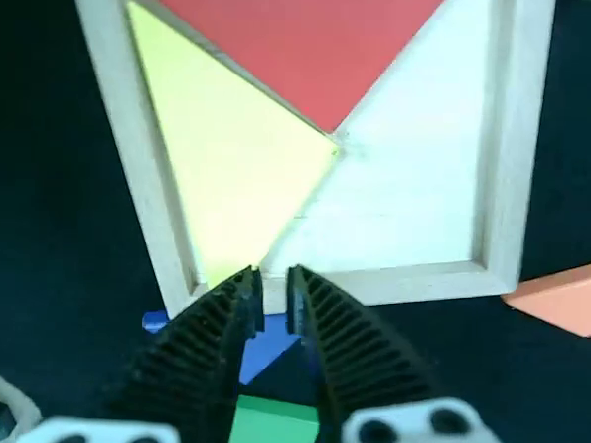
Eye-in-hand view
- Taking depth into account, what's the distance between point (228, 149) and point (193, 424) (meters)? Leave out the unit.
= 0.082
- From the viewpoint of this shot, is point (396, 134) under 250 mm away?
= yep
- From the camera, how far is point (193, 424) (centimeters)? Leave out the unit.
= 7.9
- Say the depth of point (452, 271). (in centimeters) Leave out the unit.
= 16.0
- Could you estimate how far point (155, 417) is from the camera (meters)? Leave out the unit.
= 0.080
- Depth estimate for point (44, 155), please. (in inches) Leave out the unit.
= 5.7
